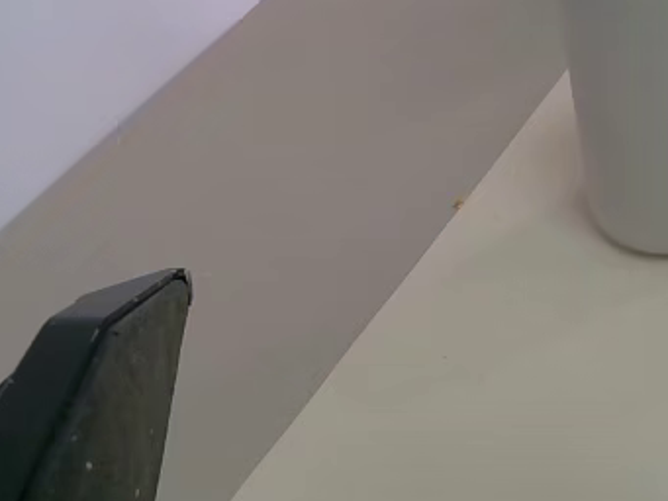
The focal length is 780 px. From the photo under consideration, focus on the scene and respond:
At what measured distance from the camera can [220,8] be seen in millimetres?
758

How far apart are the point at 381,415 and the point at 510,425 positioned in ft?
0.20

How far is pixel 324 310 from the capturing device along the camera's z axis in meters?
0.40

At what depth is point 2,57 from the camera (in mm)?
624

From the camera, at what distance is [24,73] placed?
63.7cm

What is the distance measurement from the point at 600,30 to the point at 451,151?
0.610 feet

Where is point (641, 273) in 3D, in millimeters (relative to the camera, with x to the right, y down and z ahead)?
(133, 10, 328)

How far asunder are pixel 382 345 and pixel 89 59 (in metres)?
0.44

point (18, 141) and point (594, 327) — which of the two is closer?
point (594, 327)

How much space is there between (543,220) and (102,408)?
330 mm

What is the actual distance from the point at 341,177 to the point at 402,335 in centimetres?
14.8

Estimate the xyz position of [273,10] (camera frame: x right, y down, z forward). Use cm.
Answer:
(-5.8, -23.2, 74.8)

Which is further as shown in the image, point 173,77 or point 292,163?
point 173,77

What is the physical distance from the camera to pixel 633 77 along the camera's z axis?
0.908ft

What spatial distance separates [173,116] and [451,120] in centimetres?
28.4

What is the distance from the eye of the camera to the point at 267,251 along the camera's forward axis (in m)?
0.46

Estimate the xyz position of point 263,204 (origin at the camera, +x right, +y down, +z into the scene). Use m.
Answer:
(-0.044, -0.030, 0.500)

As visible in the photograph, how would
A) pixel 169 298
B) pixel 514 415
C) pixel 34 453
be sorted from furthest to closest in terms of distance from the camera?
pixel 514 415
pixel 169 298
pixel 34 453

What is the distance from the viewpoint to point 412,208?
1.416ft

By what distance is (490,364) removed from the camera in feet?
1.08

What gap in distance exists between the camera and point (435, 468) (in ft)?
1.00

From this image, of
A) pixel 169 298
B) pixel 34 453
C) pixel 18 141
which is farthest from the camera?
pixel 18 141

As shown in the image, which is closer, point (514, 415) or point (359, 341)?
point (514, 415)
